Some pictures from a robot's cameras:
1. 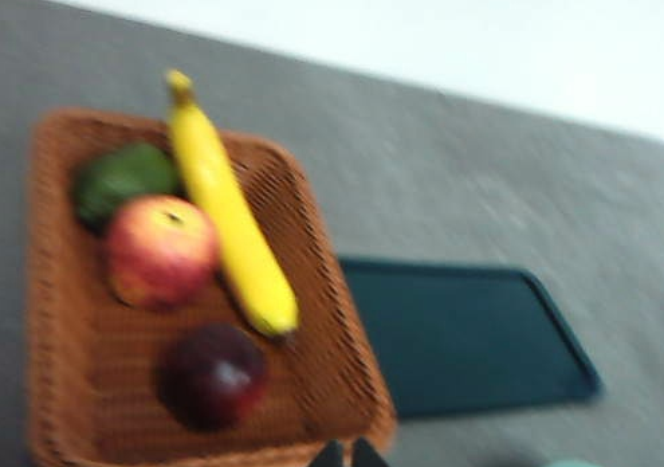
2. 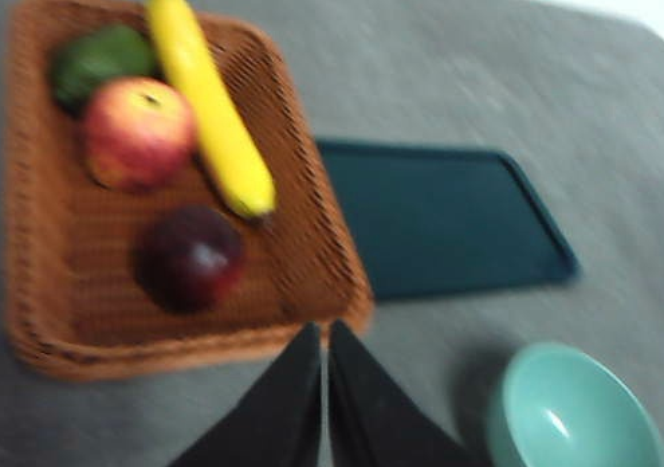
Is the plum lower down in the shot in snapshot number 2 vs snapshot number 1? No.
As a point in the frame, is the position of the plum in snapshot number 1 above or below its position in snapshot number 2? Below.
